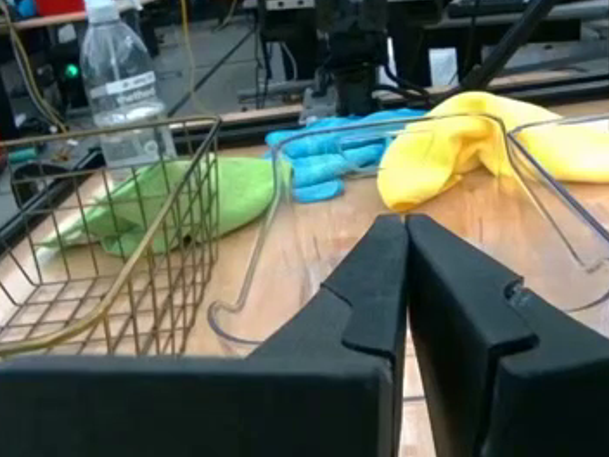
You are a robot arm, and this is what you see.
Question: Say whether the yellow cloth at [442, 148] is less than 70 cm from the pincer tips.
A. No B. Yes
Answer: B.

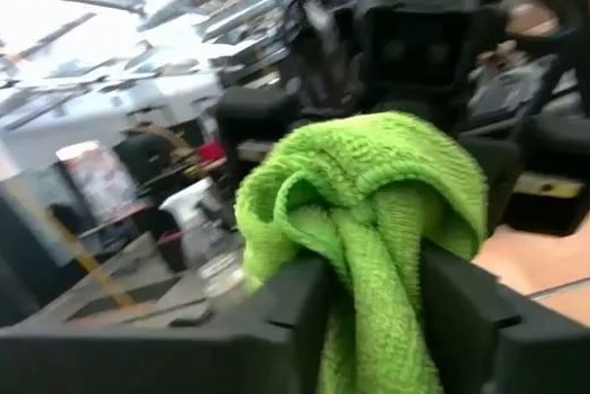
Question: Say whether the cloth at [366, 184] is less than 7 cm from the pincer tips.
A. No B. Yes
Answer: B.

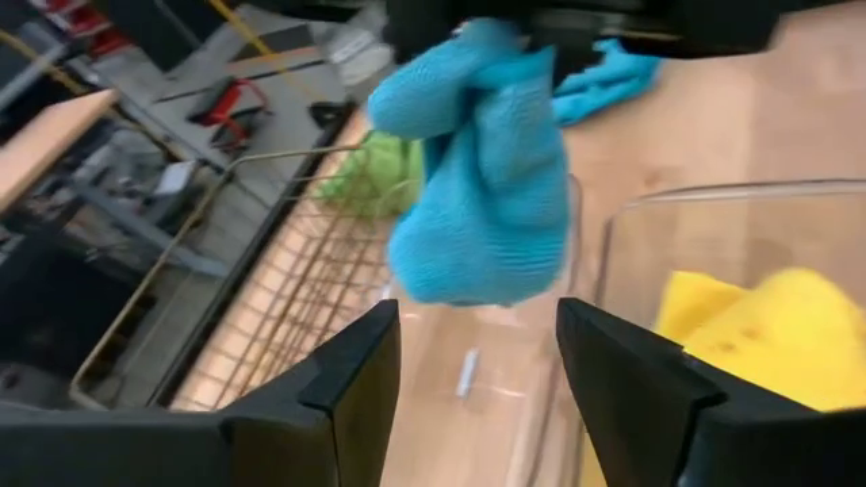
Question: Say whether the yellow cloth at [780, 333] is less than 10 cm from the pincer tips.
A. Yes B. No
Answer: B.

